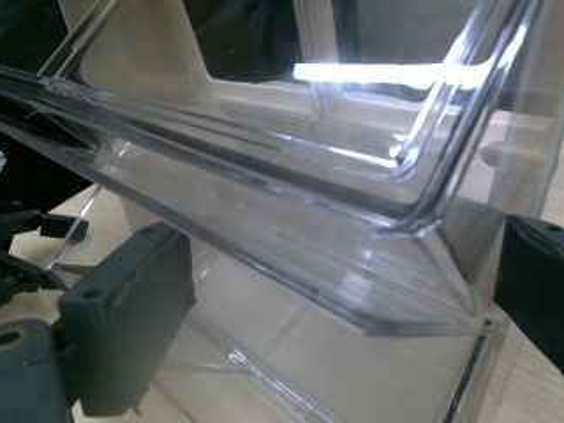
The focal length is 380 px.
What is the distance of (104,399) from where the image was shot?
7.3cm

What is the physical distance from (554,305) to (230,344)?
24.2cm

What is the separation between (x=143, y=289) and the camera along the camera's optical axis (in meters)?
0.078

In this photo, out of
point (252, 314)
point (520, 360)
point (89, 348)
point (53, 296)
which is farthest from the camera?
point (53, 296)

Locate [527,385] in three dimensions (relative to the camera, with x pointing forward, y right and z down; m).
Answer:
(0.210, 0.143, 0.101)

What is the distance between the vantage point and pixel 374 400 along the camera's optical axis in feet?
0.743

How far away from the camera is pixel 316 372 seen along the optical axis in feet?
0.821

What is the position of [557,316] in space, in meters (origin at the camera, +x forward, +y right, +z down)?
(0.074, 0.057, 0.022)

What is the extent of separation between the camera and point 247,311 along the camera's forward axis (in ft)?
0.991

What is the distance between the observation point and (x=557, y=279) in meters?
0.073

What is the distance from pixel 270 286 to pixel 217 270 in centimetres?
5.6

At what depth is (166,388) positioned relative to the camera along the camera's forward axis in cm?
27.0

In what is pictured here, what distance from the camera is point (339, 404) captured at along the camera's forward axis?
9.10 inches

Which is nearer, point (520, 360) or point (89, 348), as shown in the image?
point (89, 348)

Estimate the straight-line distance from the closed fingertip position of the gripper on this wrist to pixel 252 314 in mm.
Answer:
204

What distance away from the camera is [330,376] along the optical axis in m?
0.246

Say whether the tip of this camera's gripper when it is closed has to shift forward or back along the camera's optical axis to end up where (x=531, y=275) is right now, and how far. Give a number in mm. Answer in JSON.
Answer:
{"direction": "back", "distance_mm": 30}

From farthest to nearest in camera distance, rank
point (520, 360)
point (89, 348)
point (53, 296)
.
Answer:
1. point (53, 296)
2. point (520, 360)
3. point (89, 348)

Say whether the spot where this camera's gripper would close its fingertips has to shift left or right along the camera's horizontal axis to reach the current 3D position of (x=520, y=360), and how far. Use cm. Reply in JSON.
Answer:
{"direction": "right", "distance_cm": 12.8}

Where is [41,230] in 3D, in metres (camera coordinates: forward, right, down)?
(0.414, -0.247, 0.019)

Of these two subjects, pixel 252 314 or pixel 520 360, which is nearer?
pixel 520 360

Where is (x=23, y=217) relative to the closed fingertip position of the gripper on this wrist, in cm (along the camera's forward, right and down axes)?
(28.0, -26.8, 0.0)

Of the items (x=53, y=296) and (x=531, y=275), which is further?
(x=53, y=296)

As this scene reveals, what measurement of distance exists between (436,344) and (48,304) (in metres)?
0.341

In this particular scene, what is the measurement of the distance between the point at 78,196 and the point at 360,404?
435 millimetres

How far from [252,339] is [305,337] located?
40 millimetres

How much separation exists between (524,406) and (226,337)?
196mm
